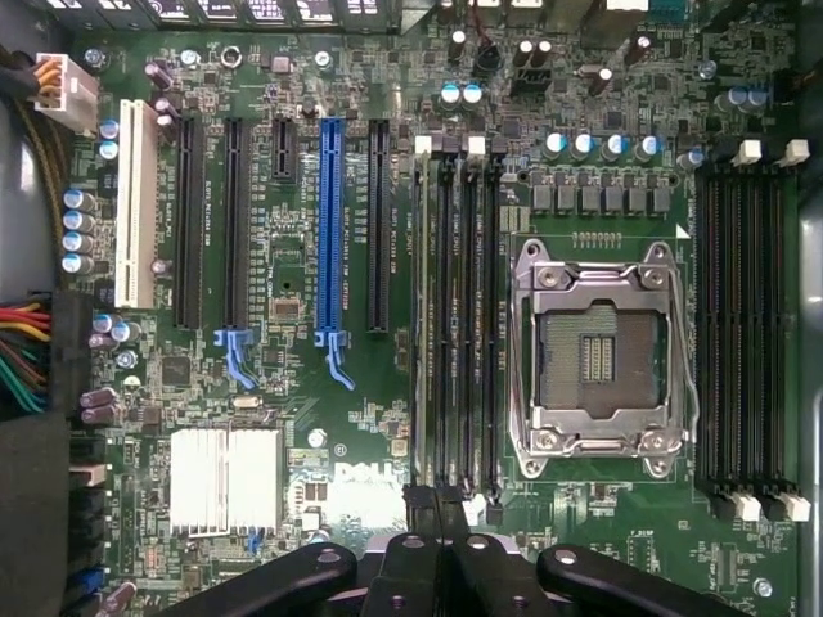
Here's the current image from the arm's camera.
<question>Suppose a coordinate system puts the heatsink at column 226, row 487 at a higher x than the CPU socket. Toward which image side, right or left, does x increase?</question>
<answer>left</answer>
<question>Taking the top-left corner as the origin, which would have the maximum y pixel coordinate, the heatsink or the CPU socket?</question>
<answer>the heatsink</answer>
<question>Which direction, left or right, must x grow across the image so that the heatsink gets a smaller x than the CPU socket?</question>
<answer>right</answer>
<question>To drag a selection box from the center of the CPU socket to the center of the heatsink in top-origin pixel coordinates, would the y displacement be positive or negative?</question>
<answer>positive</answer>
